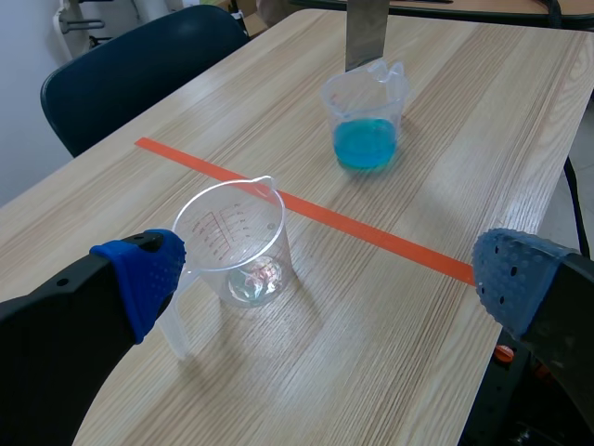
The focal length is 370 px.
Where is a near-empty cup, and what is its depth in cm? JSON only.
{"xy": [234, 243], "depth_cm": 36.3}
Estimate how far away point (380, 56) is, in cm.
36.7
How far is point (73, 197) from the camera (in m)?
0.492
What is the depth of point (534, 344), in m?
0.088
